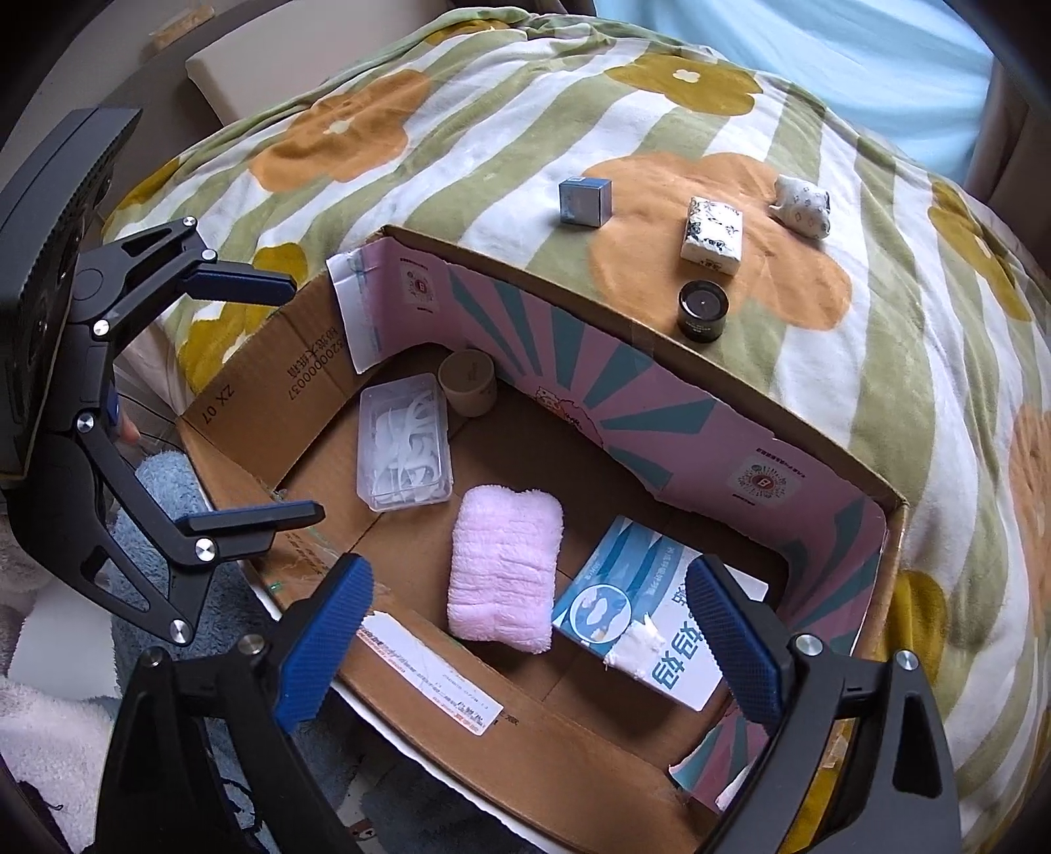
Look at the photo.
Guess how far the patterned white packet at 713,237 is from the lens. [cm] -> Depth: 24.0 cm.
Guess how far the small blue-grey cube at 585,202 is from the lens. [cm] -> Depth: 25.1 cm.
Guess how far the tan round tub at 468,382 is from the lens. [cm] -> Depth: 21.8 cm.
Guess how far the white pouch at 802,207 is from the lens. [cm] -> Depth: 24.1 cm.
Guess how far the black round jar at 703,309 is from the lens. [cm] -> Depth: 22.3 cm.
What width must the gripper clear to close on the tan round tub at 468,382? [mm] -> About 30 mm across.
